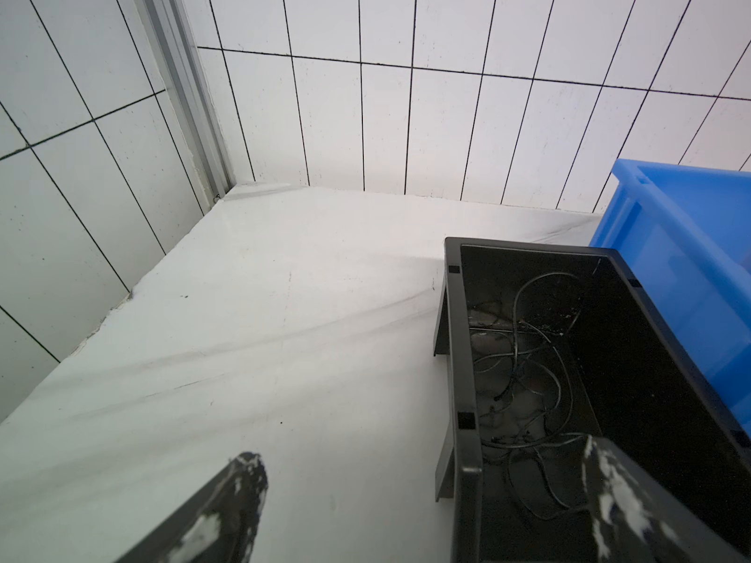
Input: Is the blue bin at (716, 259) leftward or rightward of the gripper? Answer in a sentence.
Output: Aligning the TCP with the blue bin at (716, 259) requires a shift to the right.
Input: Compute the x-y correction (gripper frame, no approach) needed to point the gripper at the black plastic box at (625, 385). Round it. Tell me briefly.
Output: Move the gripper 13 centimeters right and 5 centimeters down.
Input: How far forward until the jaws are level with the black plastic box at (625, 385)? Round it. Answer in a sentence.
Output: Counting only the direction the gripper points, the black plastic box at (625, 385) is ahead of the jaw tips by 8 centimeters.
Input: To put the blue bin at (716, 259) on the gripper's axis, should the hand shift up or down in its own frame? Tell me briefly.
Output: Shift up.
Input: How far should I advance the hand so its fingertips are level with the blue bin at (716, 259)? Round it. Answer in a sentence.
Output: The blue bin at (716, 259) lies ahead of the gripper tips, along the gripper axis, by 8 centimeters.
